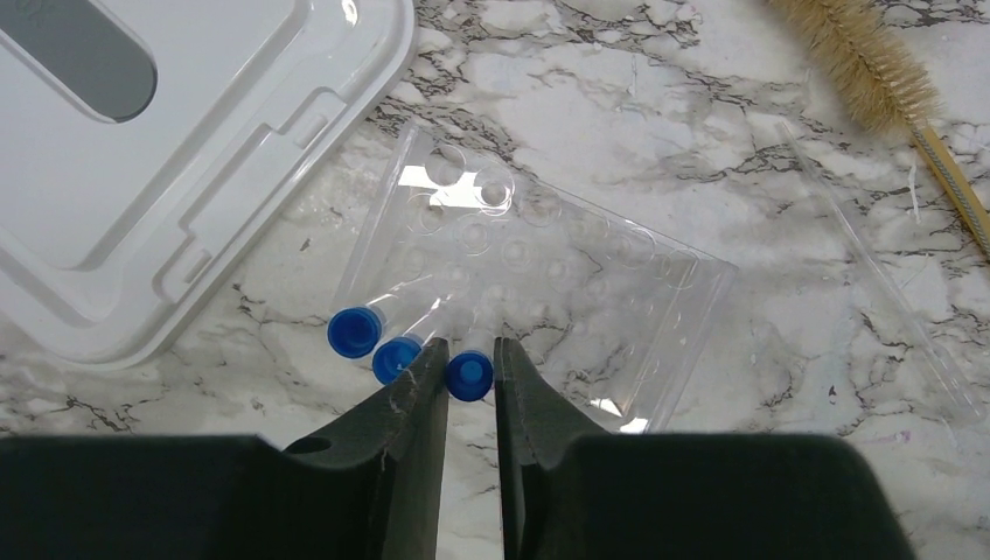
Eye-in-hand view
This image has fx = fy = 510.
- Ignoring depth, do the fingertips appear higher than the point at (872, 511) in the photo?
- yes
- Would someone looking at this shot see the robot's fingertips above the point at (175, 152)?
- no
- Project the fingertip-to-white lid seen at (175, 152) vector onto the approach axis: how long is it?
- 8.8 centimetres
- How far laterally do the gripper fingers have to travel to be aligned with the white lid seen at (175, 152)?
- left 12.1 centimetres
